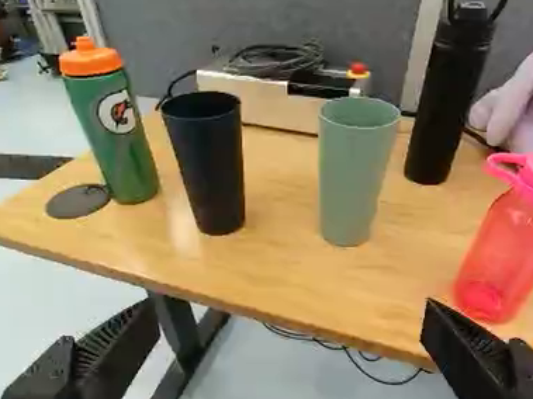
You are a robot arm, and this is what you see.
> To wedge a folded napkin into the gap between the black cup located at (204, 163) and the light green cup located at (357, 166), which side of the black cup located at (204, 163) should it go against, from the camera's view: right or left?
right
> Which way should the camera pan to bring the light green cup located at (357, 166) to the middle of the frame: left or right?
right
